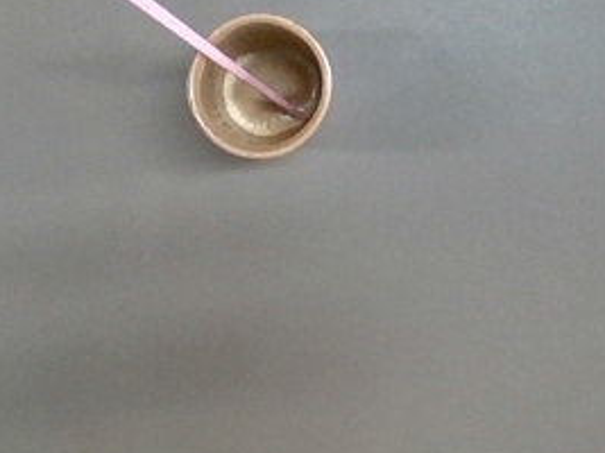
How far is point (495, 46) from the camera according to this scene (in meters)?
0.602

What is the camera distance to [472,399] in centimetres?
64.2

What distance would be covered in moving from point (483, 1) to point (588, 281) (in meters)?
0.213

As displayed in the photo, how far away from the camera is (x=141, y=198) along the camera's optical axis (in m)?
0.628

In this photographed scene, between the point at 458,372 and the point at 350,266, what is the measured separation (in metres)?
0.112

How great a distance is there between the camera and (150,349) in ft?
2.116

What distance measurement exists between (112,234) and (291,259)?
12.9 cm

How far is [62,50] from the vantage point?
2.010ft

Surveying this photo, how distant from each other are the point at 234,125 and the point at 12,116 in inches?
6.53

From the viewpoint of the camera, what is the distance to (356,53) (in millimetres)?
606

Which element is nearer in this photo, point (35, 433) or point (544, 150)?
point (544, 150)

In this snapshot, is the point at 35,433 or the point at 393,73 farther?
the point at 35,433

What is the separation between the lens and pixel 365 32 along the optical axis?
604 mm

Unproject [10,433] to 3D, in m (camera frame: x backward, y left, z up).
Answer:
(-0.658, 0.216, -0.154)

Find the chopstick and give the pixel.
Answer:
(191,37)

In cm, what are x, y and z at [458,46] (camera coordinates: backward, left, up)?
(-60.3, -10.9, 12.5)

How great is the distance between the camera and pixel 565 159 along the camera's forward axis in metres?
0.613

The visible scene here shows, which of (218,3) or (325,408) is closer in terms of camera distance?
(218,3)
